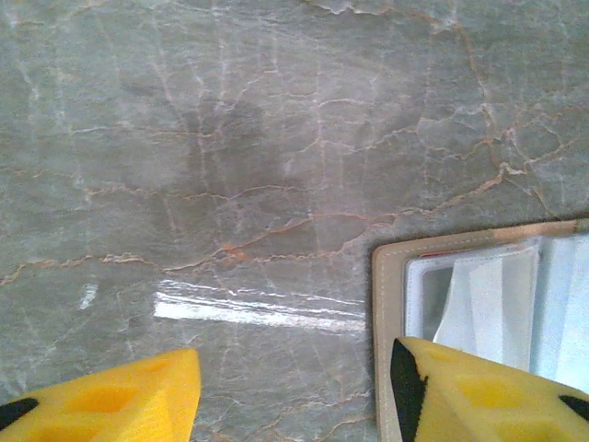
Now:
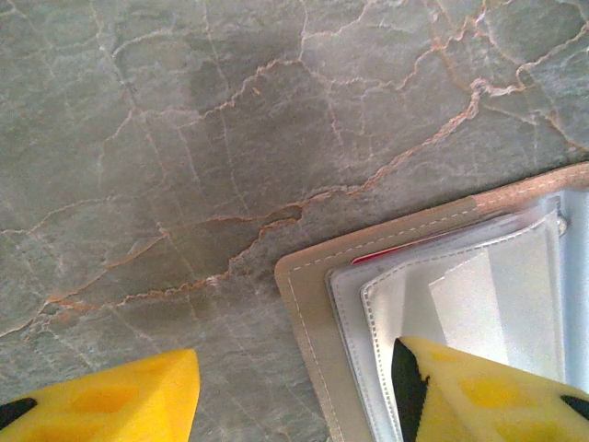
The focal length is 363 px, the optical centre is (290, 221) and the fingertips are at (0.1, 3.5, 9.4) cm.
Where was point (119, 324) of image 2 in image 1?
[260, 275]
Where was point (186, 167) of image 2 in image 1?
[337, 178]
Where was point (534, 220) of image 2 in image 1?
[523, 250]
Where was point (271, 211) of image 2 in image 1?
[377, 216]
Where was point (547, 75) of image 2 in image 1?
[539, 168]
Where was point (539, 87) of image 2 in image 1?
[534, 173]
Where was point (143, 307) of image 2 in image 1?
[280, 265]
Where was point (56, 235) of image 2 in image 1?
[244, 204]
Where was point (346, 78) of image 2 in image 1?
[437, 147]
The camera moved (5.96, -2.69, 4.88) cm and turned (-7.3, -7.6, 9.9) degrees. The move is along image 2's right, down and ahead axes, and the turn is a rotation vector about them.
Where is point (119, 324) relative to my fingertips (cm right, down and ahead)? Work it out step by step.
Same point in image 1: (260, 275)
Lens distortion: small
With the camera's turn undone = (260, 275) rotated by (7.3, 7.6, -9.9) degrees = (314, 229)
Shift in x = 314 - 119 = 195 px
Pixels from centre = 314 - 290 = 24 px
Depth = (focal length · move right - pixels from centre · move ahead) / shift = (363 · 5.96 - 24 · 4.88) / 195 = (2163.48 - 117.12) / 195 = 2046.36 / 195 = 10.5 cm
Right of the camera = (x - centre x) · depth / focal length = (119 - 290) · 10.5 / 363 = -4.9 cm
Down from the camera = (y - centre y) · depth / focal length = (324 - 221) · 10.5 / 363 = 3.0 cm
Offset = (right, down, depth) - fingertips = (-4.9, 3.0, 10.5) - (0.1, 3.5, 9.4) = (-5.0, -0.5, 1.1) cm
Would the fingertips close on that exact spot? no
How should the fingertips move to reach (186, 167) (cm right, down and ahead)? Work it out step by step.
Same point in image 1: (337, 178)
Lens distortion: small
With the camera's turn undone = (337, 178) rotated by (7.3, 7.6, -9.9) degrees = (376, 116)
Shift in x = 376 - 186 = 190 px
Pixels from centre = 376 - 290 = 86 px
Depth = (focal length · move right - pixels from centre · move ahead) / shift = (363 · 5.96 - 86 · 4.88) / 190 = (2163.48 - 419.68) / 190 = 1743.8 / 190 = 9.2 cm
Right of the camera = (x - centre x) · depth / focal length = (186 - 290) · 9.2 / 363 = -2.6 cm
Down from the camera = (y - centre y) · depth / focal length = (167 - 221) · 9.2 / 363 = -1.4 cm
Offset = (right, down, depth) - fingertips = (-2.6, -1.4, 9.2) - (0.1, 3.5, 9.4) = (-2.7, -4.9, -0.2) cm
Would the fingertips close on that exact spot? no
